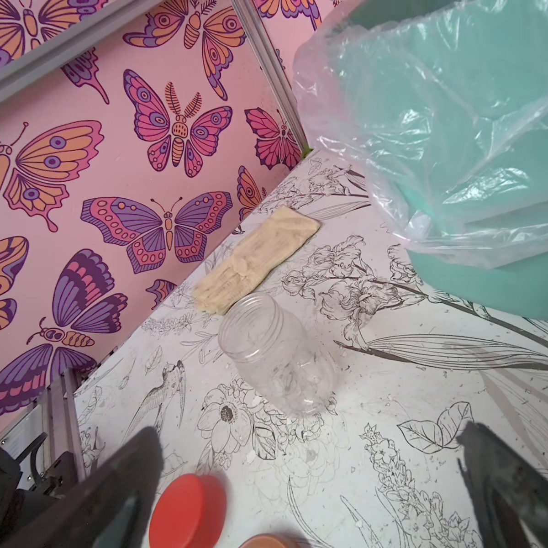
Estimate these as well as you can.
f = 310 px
Among the lid located at x=192, y=505 and the jar, the end effector's fingertips are closer to the jar.
